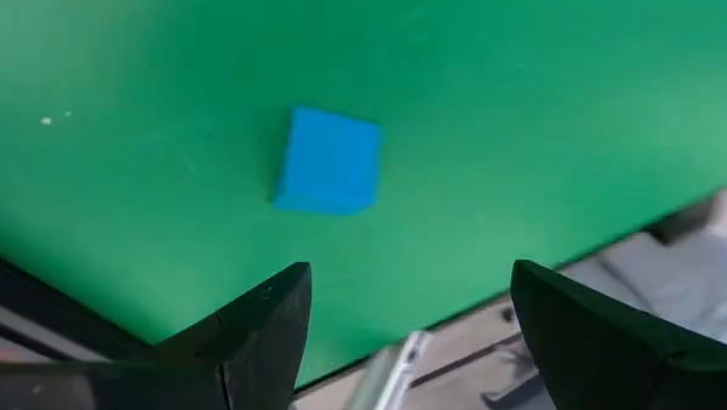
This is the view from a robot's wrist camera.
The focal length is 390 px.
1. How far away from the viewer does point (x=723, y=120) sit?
16.1 cm
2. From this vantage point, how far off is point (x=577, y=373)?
7.5 cm
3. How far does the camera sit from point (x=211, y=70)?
11.9 cm
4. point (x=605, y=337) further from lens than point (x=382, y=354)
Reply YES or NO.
NO
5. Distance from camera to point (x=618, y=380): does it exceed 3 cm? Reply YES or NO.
YES
